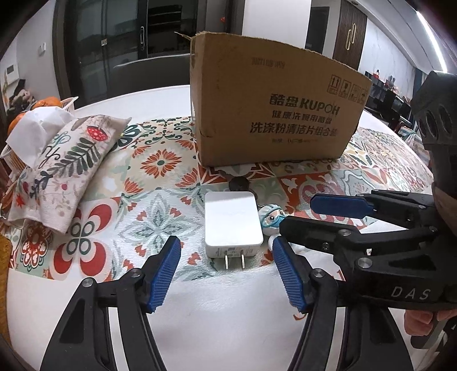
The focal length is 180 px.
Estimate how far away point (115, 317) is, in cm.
9.1
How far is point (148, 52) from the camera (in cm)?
209.8
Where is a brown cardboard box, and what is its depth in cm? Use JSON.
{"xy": [274, 114], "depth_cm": 16.5}
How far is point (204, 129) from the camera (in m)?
0.165
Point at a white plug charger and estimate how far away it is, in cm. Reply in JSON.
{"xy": [232, 222], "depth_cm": 13.4}
